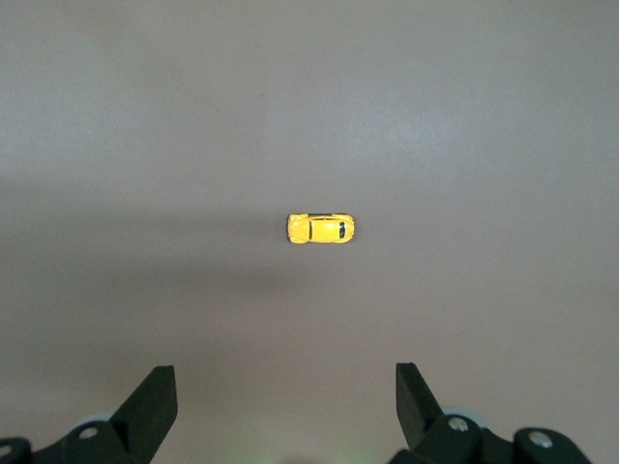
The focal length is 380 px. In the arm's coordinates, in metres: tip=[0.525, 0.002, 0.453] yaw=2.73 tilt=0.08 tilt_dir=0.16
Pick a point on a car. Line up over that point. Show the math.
Car: pixel (319, 228)
Spot straight below the gripper: (319, 228)
Gap right in the image ≈ 0.000 m
Gap up in the image ≈ 0.001 m
Image right, in the arm's axes = (cos(yaw), sin(yaw)) = (cos(2.73), sin(2.73)) = (-0.916, 0.400)
Image up, in the arm's axes = (-sin(yaw), cos(yaw)) = (-0.400, -0.916)
Move = gap right × image right + gap up × image up = 0.000 × (-0.916, 0.400) + 0.001 × (-0.400, -0.916) = (0.000, -0.001) m
Target = tip + move = (0.525, 0.002) + (0.000, -0.001) = (0.525, 0.001) m
Length of the move = √(0.000² + (-0.001)²) = 0.001 m
Lined up to begin with (within 0.02 m)? 0.001 < 0.02, so yes
